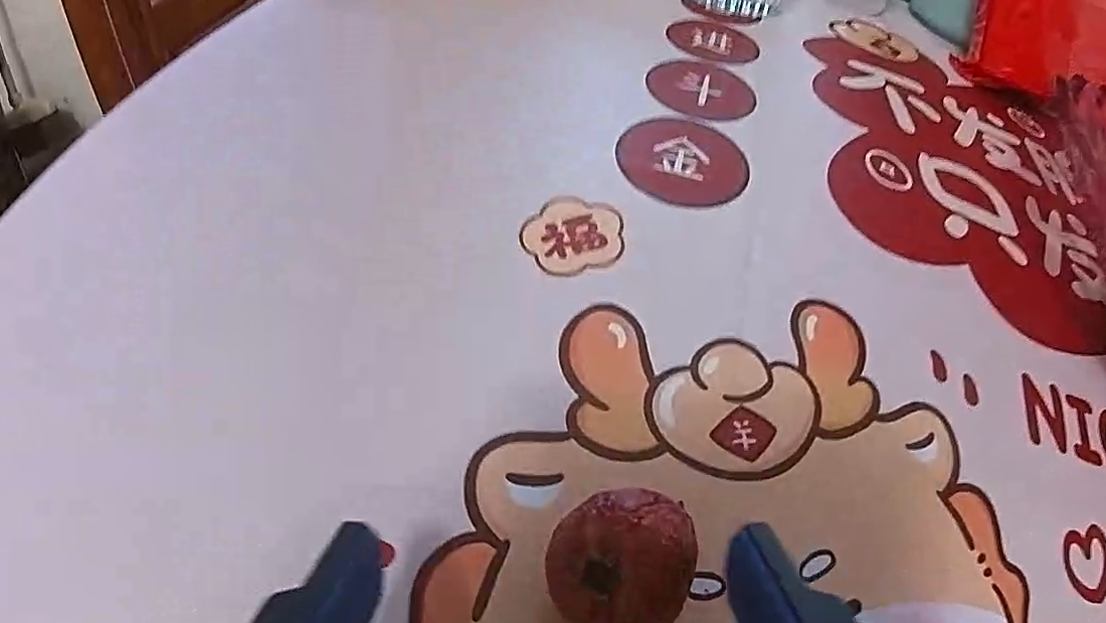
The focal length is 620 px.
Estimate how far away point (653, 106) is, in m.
0.260
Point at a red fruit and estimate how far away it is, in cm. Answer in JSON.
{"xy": [620, 565], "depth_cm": 11.6}
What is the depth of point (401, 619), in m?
0.133
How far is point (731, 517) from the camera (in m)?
0.150
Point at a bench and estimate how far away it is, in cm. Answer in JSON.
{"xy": [247, 297], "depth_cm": 18.6}
